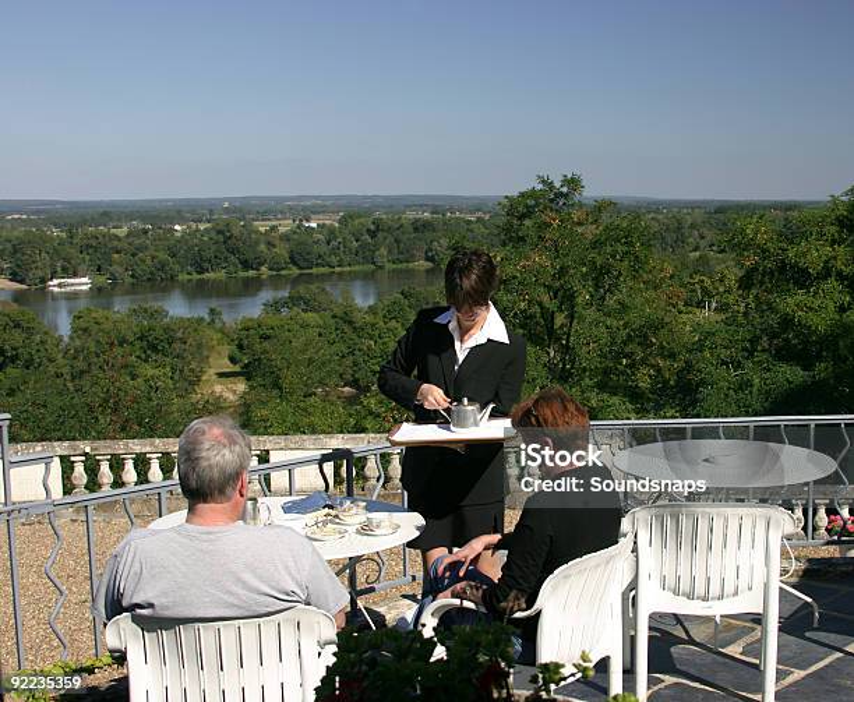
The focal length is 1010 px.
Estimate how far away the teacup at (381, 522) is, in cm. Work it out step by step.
Edges: (366, 524), (395, 524)
Real size ≈ 9.7 cm
Apparent size = 395 - 366 = 29 px
Depth = focal length × real size / apparent size = 1010 × 9.7 / 29 = 337.8 cm
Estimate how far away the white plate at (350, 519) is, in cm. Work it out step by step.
Edges: (334, 519), (366, 519)
Real size ≈ 10.9 cm
Apparent size = 366 - 334 = 32 px
Depth = focal length × real size / apparent size = 1010 × 10.9 / 32 = 344.0 cm
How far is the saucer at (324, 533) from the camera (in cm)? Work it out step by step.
Edges: (306, 535), (347, 530)
Real size ≈ 13.8 cm
Apparent size = √((347 - 306)² + (535 - 530)²) = 41 px
Depth = focal length × real size / apparent size = 1010 × 13.8 / 41 = 340.0 cm
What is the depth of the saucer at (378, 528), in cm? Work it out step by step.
Edges: (357, 531), (399, 527)
Real size ≈ 14.1 cm
Apparent size = √((399 - 357)² + (531 - 527)²) = 42 px
Depth = focal length × real size / apparent size = 1010 × 14.1 / 42 = 339.1 cm
